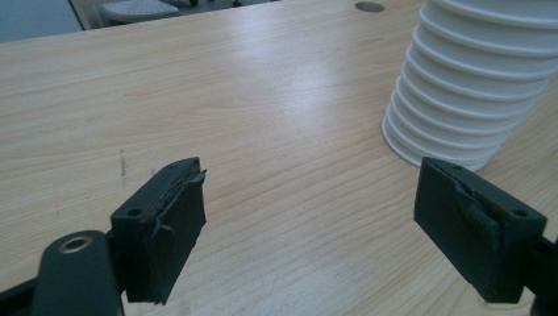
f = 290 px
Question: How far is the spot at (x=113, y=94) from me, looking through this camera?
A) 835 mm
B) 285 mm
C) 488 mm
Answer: B

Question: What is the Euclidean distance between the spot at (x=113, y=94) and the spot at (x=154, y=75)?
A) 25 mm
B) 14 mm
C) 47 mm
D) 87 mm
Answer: C

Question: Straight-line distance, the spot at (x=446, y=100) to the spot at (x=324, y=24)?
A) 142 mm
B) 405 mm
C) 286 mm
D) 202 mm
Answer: C

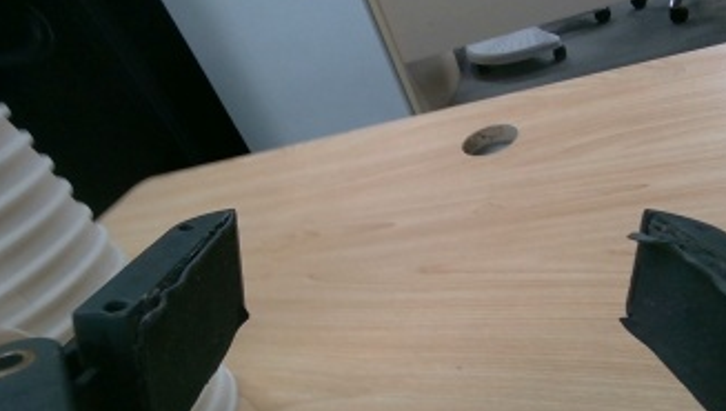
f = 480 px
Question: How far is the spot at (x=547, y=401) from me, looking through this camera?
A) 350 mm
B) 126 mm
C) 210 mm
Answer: C

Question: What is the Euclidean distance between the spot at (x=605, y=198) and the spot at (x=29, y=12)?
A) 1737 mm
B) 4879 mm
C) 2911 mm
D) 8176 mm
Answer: A

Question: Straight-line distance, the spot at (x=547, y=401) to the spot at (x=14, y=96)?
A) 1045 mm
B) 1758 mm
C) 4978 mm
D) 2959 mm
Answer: B

